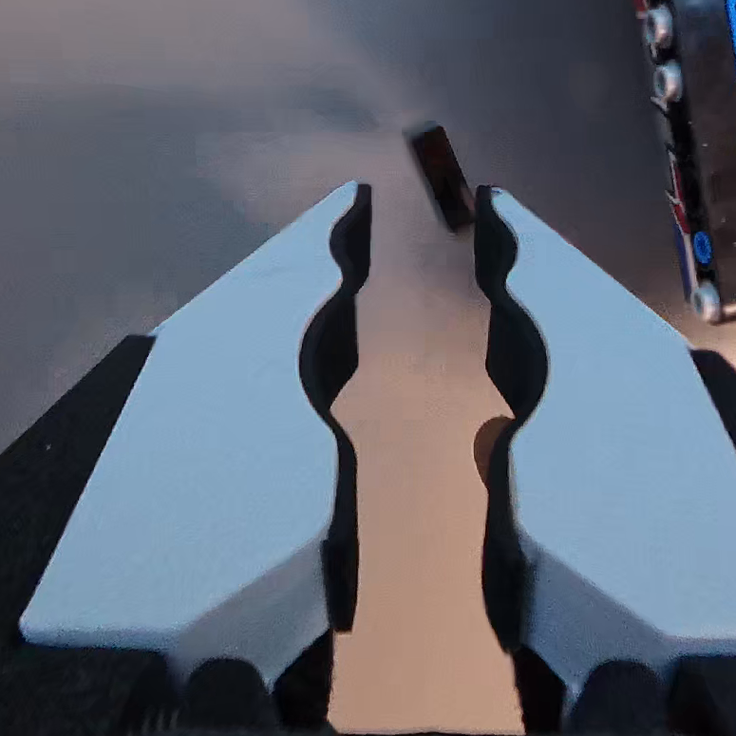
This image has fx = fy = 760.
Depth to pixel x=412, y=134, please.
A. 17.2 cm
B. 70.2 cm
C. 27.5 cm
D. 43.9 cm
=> A
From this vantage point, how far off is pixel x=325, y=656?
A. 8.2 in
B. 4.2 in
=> A
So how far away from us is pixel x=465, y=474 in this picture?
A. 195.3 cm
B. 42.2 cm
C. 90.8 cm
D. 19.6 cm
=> D
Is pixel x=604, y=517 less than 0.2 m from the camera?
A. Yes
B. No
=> A
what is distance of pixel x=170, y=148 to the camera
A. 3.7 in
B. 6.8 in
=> B
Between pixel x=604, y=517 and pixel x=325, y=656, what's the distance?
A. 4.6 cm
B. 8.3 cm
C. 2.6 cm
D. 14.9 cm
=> D
